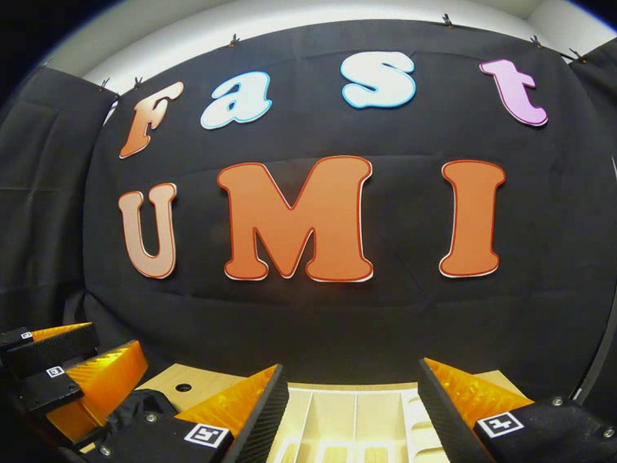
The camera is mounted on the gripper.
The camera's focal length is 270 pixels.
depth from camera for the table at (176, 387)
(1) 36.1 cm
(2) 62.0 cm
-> (2)
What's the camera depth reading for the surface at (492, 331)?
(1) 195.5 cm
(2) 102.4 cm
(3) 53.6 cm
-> (3)
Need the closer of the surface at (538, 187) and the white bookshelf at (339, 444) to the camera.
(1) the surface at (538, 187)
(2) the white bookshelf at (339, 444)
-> (2)
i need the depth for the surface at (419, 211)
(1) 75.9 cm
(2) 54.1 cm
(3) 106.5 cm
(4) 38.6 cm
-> (2)
